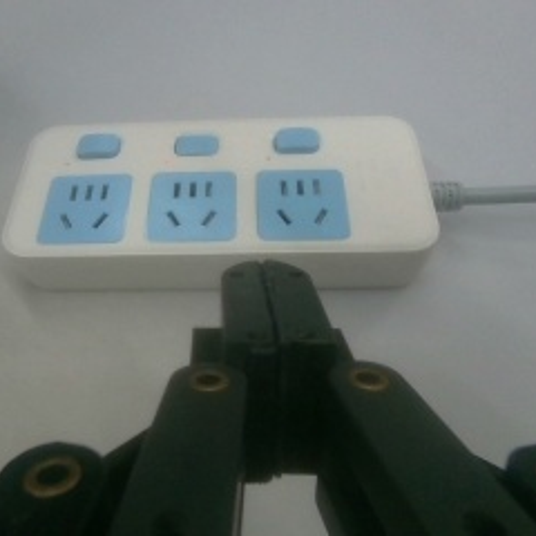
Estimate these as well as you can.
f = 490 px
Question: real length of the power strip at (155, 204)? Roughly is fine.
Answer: roughly 16 centimeters

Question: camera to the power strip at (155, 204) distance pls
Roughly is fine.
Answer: roughly 19 centimeters

